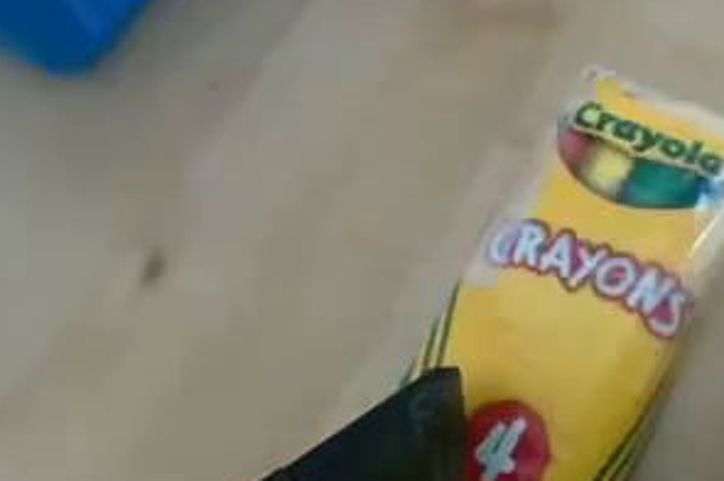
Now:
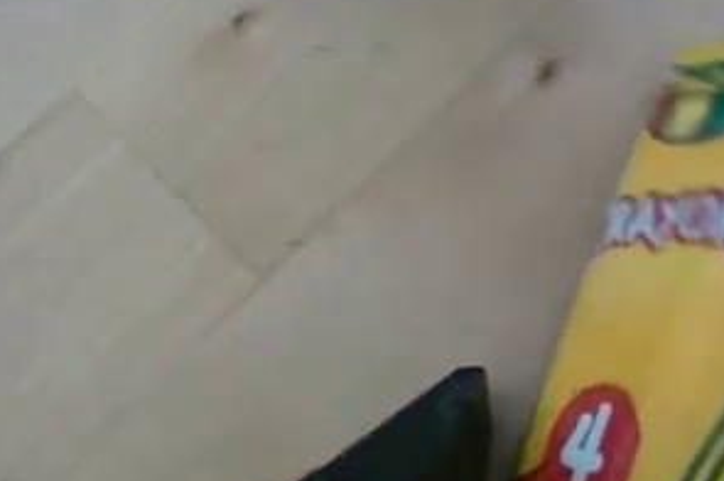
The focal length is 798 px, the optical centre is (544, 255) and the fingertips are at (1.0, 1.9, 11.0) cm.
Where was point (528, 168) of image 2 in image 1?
[152, 362]
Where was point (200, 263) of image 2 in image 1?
out of view
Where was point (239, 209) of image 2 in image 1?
out of view
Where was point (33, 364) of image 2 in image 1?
out of view
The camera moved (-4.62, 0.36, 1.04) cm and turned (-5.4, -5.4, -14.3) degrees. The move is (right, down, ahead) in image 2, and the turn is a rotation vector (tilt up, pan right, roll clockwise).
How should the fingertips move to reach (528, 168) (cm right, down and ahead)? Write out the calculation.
In image 1: (152, 362)
Lens distortion: small
Without the rotation = (152, 362) rotated by (5.4, 5.4, 14.3) degrees = (237, 198)
Disparity in x = 237 − 528 = -291 px
Pixels from centre = 237 − 544 = -307 px
Depth = (focal length × move right − pixels from centre × move ahead) / disparity = (798 × (-4.62) − (-307) × 1.04) / (-291) = (-3686.76 − (-319.28)) / (-291) = -3367.48 / (-291) = 11.6 cm
Right of the camera = (x − centre x) × depth / focal length = (528 − 544) × 11.6 / 798 = -0.2 cm
Down from the camera = (y − centre y) × depth / focal length = (168 − 255) × 11.6 / 798 = -1.3 cm
From the fingertips = (right, down, depth) − fingertips = (-0.2, -1.3, 11.6) − (1.0, 1.9, 11.0) = (-1.2, -3.2, 0.6) cm
Would the fingertips close on that exact spot? no
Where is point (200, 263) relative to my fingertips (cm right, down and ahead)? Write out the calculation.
In image 1: out of view, so can't triangulate
Estimated depth ≈ 11.1 cm
Right of the camera = (x − centre x) × depth / focal length = (200 − 544) × 11.1 / 798 = -4.8 cm
Down from the camera = (y − centre y) × depth / focal length = (263 − 255) × 11.1 / 798 = 0.1 cm
From the fingertips = (right, down, depth) − fingertips = (-4.8, 0.1, 11.1) − (1.0, 1.9, 11.0) = (-5.8, -1.8, 0.1) cm
Would the fingertips close on that exact spot? no
